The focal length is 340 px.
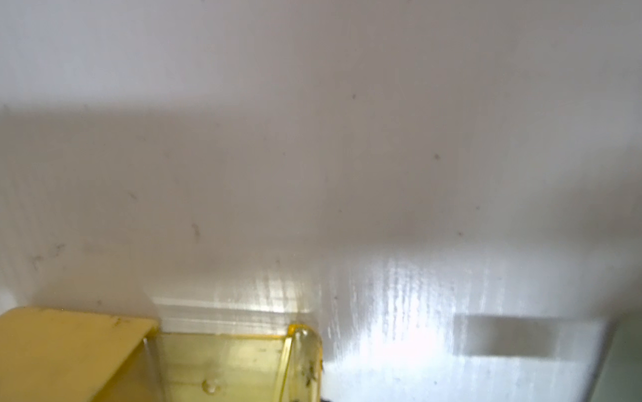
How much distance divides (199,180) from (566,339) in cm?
11.3

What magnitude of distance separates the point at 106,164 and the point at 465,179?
0.304ft

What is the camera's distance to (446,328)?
0.325ft

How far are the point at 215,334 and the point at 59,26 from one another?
0.083m

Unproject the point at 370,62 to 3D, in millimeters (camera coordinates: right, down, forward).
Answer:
(11, -29, 80)

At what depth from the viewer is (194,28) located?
7.8 centimetres

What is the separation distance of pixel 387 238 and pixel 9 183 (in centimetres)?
10.5

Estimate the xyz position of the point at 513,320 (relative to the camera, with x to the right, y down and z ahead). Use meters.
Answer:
(0.056, 0.033, 0.097)

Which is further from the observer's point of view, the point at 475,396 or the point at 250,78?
the point at 475,396

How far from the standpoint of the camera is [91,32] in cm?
7.9

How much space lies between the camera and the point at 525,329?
9.8cm

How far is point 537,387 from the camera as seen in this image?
0.103 m

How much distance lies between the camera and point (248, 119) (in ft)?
0.275

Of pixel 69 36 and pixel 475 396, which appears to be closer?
pixel 69 36

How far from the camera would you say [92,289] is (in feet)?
0.322

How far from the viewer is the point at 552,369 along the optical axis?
0.333 ft

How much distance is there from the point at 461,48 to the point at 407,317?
2.62 inches

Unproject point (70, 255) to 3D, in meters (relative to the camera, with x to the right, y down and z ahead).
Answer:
(-0.074, 0.015, 0.095)

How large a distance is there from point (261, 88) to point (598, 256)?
96mm

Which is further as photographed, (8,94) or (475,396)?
(475,396)

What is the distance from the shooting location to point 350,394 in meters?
0.107
